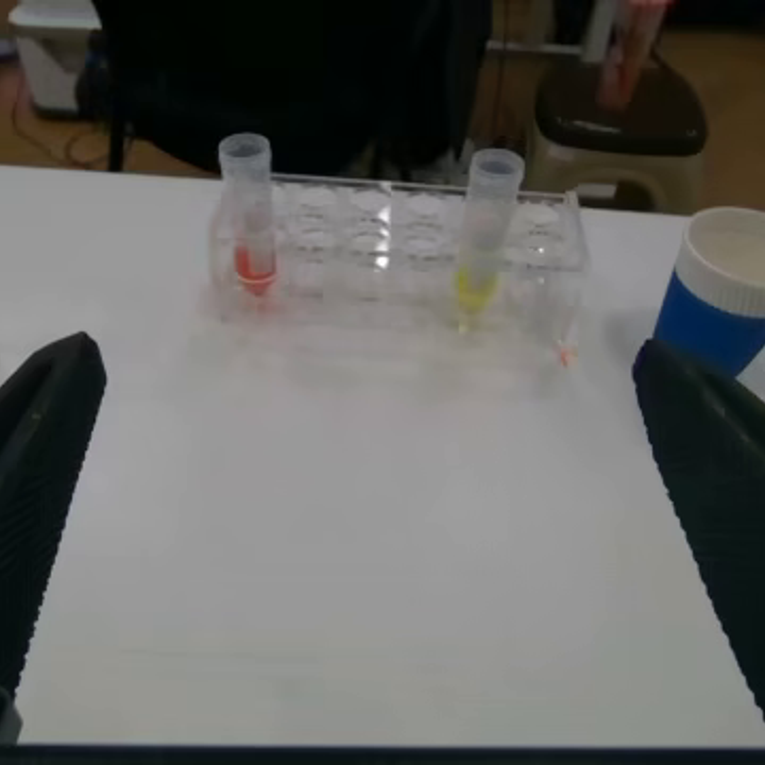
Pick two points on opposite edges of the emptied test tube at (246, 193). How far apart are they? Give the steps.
True span ≈ 10.3 cm
Edge pixels: (244, 134), (251, 291)
Span in the image = √((251 - 244)² + (291 - 134)²) = 157 px
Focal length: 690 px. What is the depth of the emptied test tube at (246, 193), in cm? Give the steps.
Distance from the camera = focal length · true span / span in the image = 690 · 10.3 / 157 = 45.3 cm
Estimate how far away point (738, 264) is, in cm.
40.1
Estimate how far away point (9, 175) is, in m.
0.617
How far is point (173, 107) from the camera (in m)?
1.147
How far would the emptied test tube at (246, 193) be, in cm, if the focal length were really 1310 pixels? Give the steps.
Distance from the camera = focal length · true span / span in the image = 1310 · 10.3 / 157 = 85.9 cm
